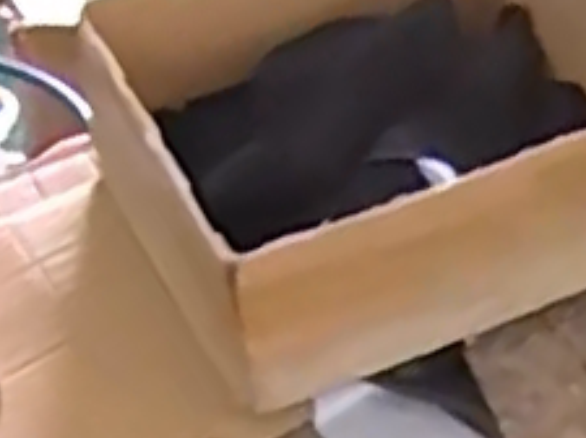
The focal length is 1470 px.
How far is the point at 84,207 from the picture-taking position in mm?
1024

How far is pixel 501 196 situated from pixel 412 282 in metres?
0.072

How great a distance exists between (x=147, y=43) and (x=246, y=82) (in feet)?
0.294

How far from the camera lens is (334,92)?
3.200ft

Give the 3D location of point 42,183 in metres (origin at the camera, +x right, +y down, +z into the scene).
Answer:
(-0.185, -0.026, 1.089)

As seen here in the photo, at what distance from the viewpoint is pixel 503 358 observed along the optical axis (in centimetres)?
93.3

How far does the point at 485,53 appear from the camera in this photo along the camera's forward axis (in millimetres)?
992

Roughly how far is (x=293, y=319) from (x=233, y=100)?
0.837ft

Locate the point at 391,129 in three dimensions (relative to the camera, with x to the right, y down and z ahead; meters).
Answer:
(0.066, -0.060, 0.979)

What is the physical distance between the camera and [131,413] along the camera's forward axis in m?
0.903

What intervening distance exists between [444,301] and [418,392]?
0.213ft

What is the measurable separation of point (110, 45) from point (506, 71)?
0.873 feet

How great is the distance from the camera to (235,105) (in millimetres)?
1028

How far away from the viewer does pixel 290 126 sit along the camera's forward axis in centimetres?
96.3

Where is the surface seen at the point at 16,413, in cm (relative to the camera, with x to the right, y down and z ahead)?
(-17.2, 12.1, 90.9)

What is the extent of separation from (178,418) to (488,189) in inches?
9.25

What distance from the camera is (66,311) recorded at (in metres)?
0.963

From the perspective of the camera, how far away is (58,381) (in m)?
0.924
